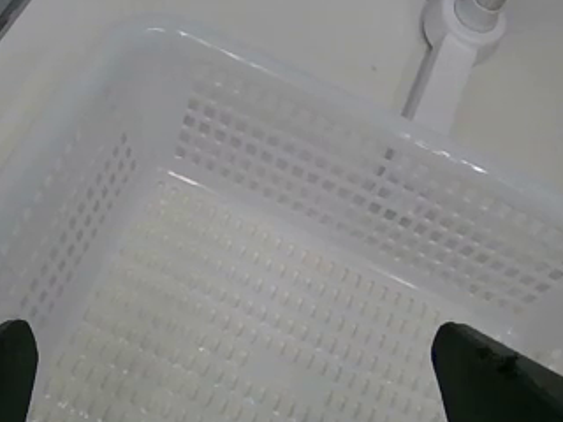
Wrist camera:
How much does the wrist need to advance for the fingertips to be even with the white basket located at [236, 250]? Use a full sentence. The approach-axis offset between the TCP and the white basket located at [236, 250] is 8.2 in.
